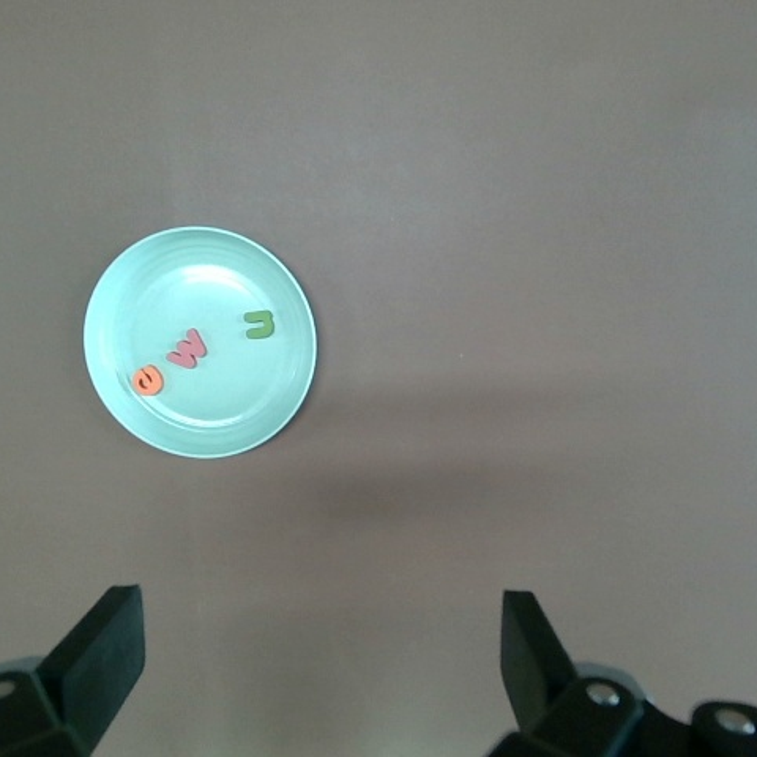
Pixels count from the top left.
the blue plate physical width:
198 millimetres
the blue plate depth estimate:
538 millimetres
